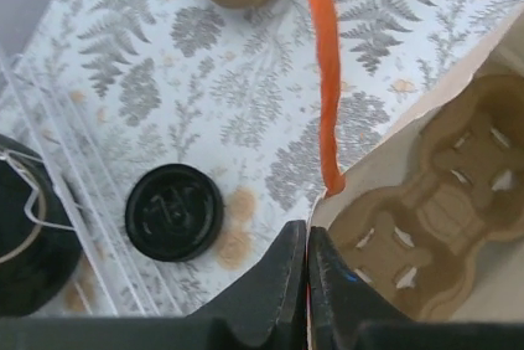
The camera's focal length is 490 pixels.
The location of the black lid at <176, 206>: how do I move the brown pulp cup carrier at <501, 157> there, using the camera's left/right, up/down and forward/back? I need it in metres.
left: 0.271m, down: 0.043m, forward: 0.085m

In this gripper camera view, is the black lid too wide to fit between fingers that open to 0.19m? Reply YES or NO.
NO

